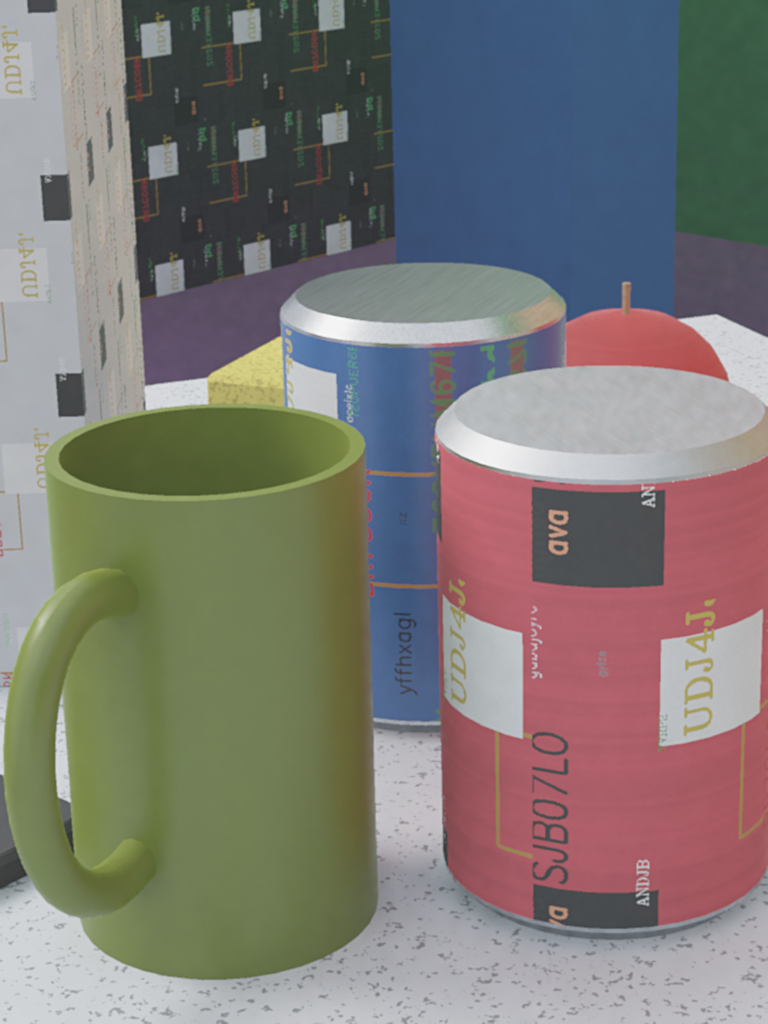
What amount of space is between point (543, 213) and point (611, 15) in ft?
0.851

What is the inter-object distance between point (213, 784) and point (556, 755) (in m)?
0.072

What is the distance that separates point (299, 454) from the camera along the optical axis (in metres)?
0.496

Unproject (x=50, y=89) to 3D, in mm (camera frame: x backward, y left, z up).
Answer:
(-568, 84, 107)

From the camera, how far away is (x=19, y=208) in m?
0.578

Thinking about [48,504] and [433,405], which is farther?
[433,405]

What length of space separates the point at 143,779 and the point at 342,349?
0.139 meters

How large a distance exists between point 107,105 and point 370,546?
18.3cm

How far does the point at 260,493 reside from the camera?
442mm

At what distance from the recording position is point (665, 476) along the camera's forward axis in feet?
1.470

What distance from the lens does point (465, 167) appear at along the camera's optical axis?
2.950 metres

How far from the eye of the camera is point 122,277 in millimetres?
699

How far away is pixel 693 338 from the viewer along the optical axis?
0.728 metres

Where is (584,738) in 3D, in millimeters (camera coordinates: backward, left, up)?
(-467, -42, -47)

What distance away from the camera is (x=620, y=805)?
0.471 metres

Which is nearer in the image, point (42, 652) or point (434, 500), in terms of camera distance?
point (42, 652)

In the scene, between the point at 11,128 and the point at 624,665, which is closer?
the point at 624,665
